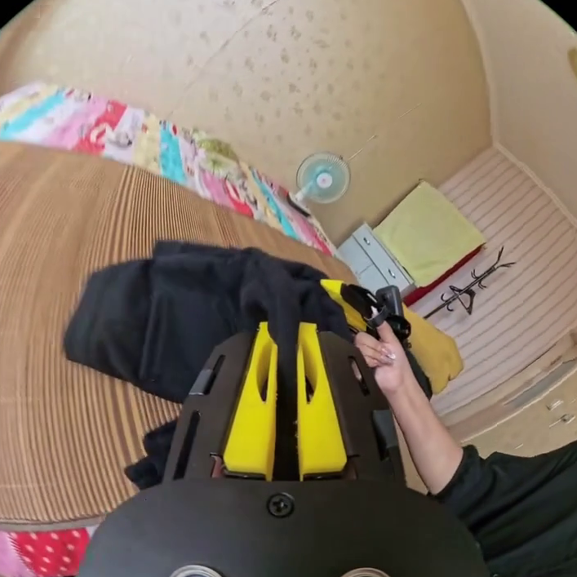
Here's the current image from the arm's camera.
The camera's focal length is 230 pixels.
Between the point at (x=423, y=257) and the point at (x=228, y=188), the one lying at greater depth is the point at (x=423, y=257).
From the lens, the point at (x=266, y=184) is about 2.03 meters away.
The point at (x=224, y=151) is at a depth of 1.56 meters.
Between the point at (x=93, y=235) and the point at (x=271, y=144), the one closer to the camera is the point at (x=93, y=235).
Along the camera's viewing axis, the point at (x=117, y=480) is 0.21 meters out.
